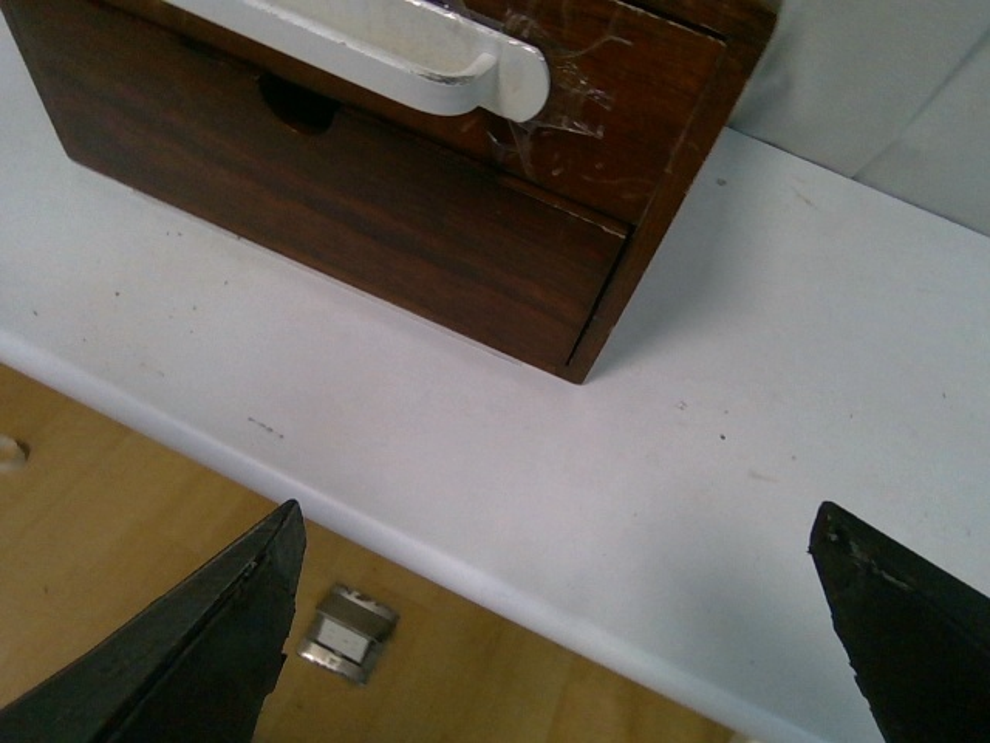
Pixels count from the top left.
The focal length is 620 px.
| wrist-cam gripper alignment to the drawer at (650, 93) (millimetres; use signs: + is right and down) | +47, -48 |
